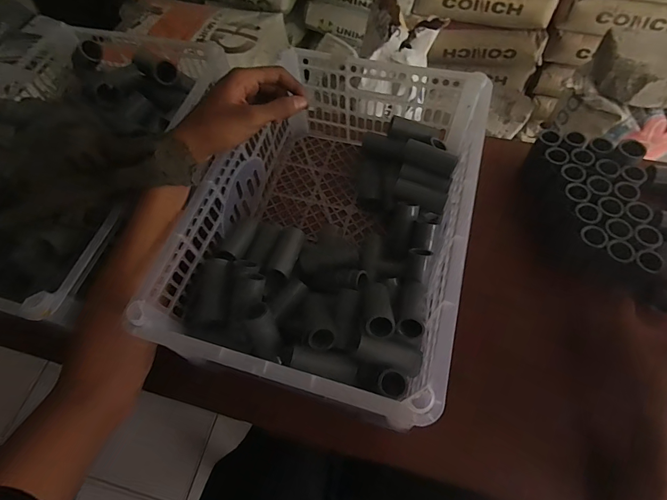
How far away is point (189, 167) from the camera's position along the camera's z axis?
1.230ft

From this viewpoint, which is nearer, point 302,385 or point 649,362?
point 302,385

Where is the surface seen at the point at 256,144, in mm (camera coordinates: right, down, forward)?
(-99, -134, 475)

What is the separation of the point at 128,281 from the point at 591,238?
1.619 feet

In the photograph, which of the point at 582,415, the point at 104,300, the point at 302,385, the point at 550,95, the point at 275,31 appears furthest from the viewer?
the point at 550,95

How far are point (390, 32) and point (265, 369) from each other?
829 millimetres

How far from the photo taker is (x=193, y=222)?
14.95 inches

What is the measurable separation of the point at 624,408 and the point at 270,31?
3.919 feet

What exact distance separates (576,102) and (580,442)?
89.0 centimetres

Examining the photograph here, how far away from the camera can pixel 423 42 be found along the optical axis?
90.0 cm

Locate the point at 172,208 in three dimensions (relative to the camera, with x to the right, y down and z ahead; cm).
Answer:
(-16.2, -4.2, 37.3)

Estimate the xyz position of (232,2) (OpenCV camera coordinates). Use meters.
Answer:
(-0.340, -0.830, 1.246)

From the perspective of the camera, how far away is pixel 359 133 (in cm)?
58.2

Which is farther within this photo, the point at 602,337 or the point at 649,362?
the point at 602,337

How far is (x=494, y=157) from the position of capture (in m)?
0.614

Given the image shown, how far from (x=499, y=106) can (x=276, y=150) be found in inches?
31.84

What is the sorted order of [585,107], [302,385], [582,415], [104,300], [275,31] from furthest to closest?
[275,31]
[585,107]
[582,415]
[104,300]
[302,385]

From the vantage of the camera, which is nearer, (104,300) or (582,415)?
(104,300)

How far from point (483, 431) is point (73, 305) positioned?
45.8cm

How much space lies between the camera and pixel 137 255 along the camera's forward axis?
35.5 centimetres

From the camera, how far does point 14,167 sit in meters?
0.446

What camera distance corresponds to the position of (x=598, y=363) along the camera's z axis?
1.308 ft

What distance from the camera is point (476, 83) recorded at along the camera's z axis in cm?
44.8
